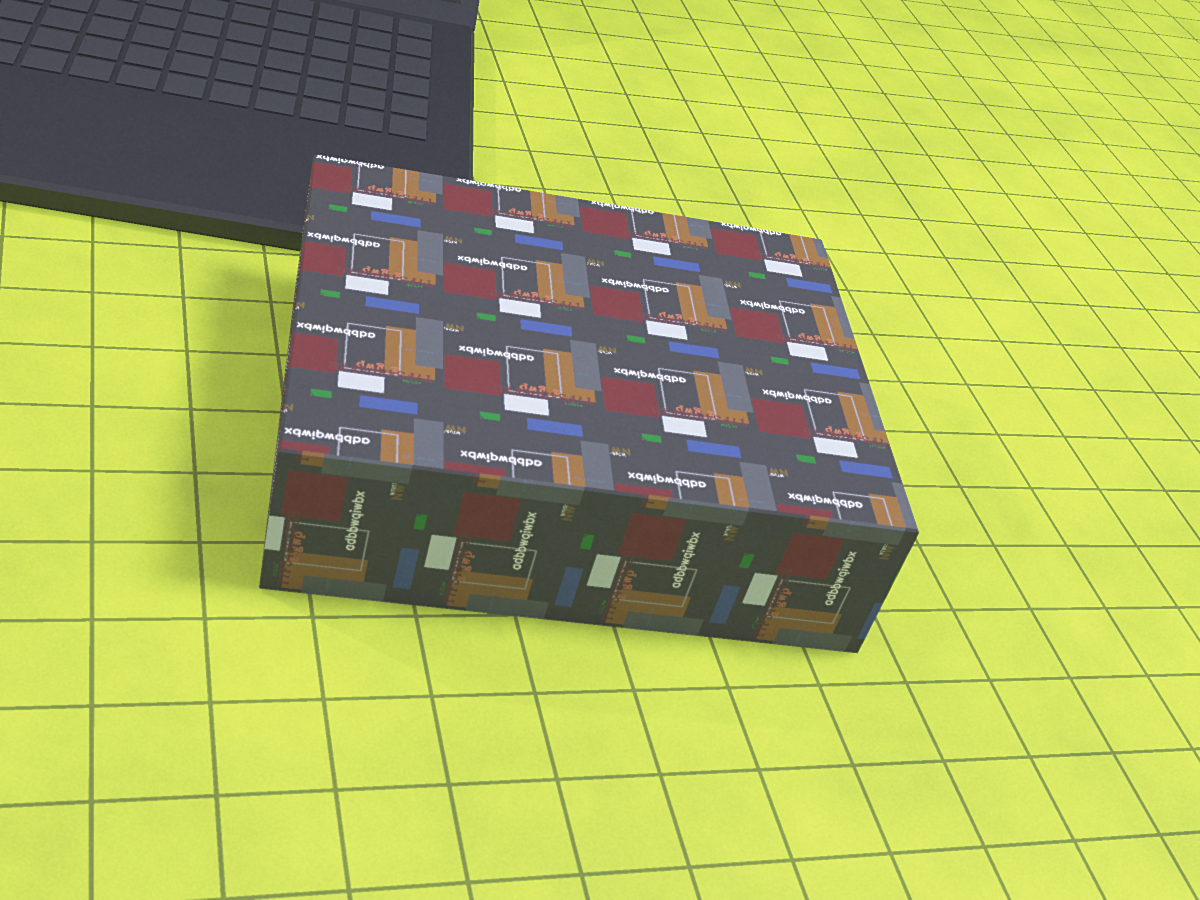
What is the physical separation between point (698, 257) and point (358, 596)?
7.20 inches

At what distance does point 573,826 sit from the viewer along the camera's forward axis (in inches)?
17.16

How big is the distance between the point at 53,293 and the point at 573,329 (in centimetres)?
19.1

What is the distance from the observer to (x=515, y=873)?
42.0 cm

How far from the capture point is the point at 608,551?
0.47m

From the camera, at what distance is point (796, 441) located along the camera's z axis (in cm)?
49.9

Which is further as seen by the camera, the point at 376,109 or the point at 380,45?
the point at 380,45

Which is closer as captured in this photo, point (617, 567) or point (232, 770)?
point (232, 770)

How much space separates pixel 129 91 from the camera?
2.127 ft

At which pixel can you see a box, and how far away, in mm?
[577, 417], 481 mm

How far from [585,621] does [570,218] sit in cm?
15.7

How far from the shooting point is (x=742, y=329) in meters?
0.54

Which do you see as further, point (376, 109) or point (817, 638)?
point (376, 109)

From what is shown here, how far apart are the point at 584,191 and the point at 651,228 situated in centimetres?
13.0

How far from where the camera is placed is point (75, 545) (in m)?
0.47

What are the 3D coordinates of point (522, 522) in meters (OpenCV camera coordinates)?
(-0.023, 0.022, 0.464)

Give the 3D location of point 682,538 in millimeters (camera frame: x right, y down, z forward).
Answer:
(25, 27, 473)

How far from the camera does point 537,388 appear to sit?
1.599 feet
